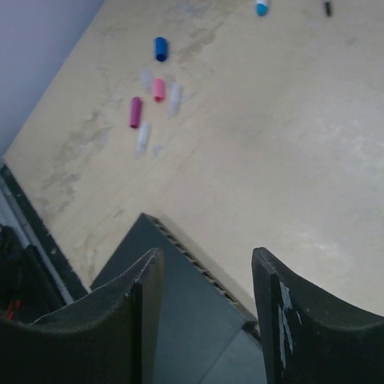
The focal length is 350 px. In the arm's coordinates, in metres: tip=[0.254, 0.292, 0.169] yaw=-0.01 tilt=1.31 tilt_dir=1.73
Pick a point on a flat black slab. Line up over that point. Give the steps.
Flat black slab: at (187, 304)
Going straight down, the gripper lands at: (315, 304)
Gap right in the image ~ -0.102 m
Gap up in the image ~ 0.006 m
Image right, in the arm's axes = (cos(yaw), sin(yaw)) = (cos(-0.01), sin(-0.01)) = (1.000, -0.010)
Image up, in the arm's axes = (-sin(yaw), cos(yaw)) = (0.010, 1.000)
Move = gap right * image right + gap up * image up = -0.102 * (1.000, -0.010) + 0.006 * (0.010, 1.000) = (-0.102, 0.007) m
Target = tip + move = (0.254, 0.292) + (-0.102, 0.007) = (0.152, 0.299) m
Distance to move = sqrt((-0.102)**2 + 0.007**2) = 0.102 m
Lined up to begin with (within 0.02 m)? 0.102 >= 0.02, so no
